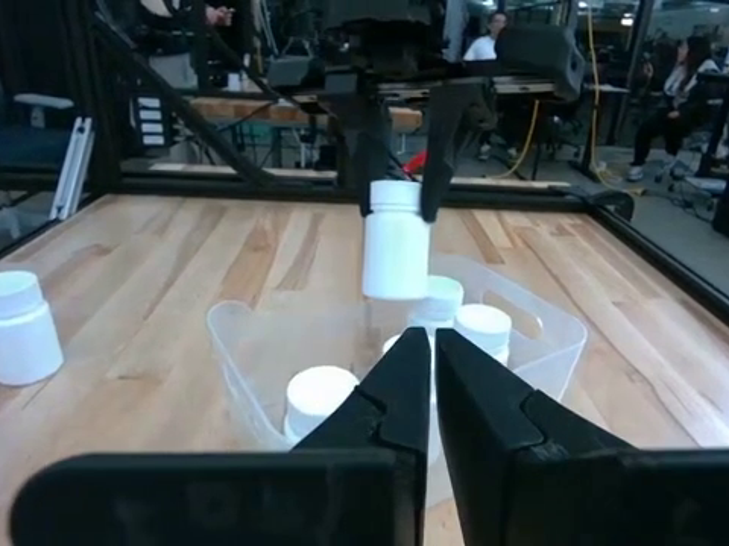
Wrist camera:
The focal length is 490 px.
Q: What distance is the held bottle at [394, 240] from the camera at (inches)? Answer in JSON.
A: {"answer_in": 11.3}
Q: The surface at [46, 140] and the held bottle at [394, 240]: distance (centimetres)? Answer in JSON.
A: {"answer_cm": 231.5}
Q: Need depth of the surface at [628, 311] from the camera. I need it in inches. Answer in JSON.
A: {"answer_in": 18.9}
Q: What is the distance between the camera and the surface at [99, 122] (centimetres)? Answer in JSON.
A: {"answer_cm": 70.9}
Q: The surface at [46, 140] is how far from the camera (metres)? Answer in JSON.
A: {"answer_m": 2.111}
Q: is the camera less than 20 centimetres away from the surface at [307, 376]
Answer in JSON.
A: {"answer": false}
